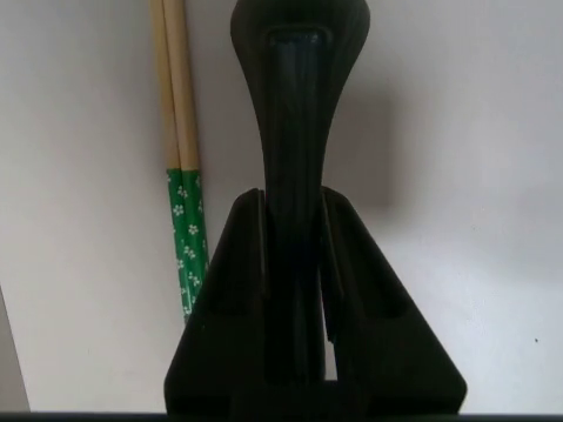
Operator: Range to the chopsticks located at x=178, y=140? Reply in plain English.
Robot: The chopsticks located at x=178, y=140 are at a depth of 18.3cm.
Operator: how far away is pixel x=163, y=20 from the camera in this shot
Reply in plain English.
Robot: Looking through the camera, pixel x=163, y=20 is about 16.8cm away.
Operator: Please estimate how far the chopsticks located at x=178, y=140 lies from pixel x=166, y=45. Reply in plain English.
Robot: As the crow flies, the chopsticks located at x=178, y=140 to pixel x=166, y=45 is 4.3cm.
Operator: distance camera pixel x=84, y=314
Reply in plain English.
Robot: The estimated depth of pixel x=84, y=314 from the camera is 20.7cm.
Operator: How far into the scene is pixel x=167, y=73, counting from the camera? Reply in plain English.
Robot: The distance between the camera and pixel x=167, y=73 comes out to 17.5cm.
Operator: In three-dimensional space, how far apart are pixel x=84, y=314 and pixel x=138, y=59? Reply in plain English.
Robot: Straight-line distance, pixel x=84, y=314 to pixel x=138, y=59: 13.9cm.
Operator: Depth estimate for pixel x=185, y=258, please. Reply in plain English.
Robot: Measured from the camera, pixel x=185, y=258 is 19.2cm away.
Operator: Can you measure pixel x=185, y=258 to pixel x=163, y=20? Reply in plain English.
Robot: The direct distance between pixel x=185, y=258 and pixel x=163, y=20 works out to 11.1cm.
